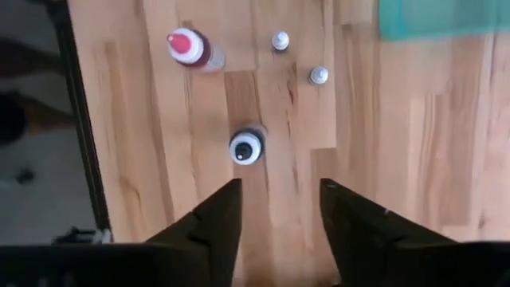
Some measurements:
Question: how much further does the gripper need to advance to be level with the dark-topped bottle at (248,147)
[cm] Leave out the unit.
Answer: 12.2

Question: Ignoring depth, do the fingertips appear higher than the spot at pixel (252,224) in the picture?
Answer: yes

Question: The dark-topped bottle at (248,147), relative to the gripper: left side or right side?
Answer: left

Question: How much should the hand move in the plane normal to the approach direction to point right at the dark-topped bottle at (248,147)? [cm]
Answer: left 2.1, then down 2.9

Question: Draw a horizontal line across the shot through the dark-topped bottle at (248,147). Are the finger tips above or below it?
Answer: below

